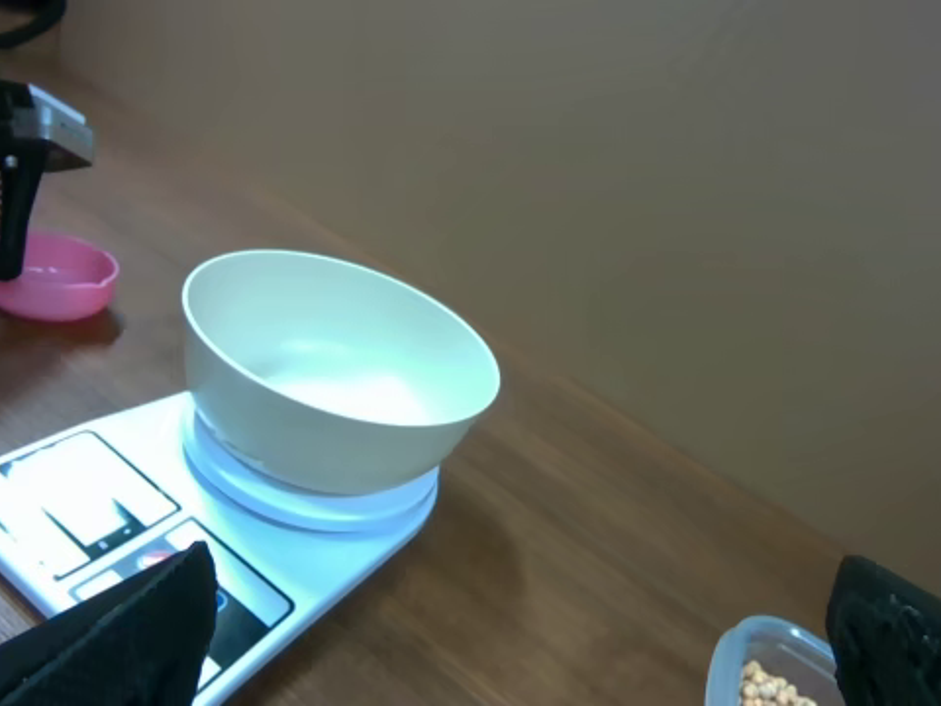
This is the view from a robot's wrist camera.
forward gap from the fingertips along the gripper's pointing direction to the pink scoop (mm) = 288
the scale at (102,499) forward offset from the jaw tips along the gripper's pointing direction (mm) = 154
the scale sideways distance from gripper (mm) = left: 188
measured fingertip distance to the bowl at (346,375) (mm) = 325
the pink scoop offset left or right of the gripper (mm) = left: 280
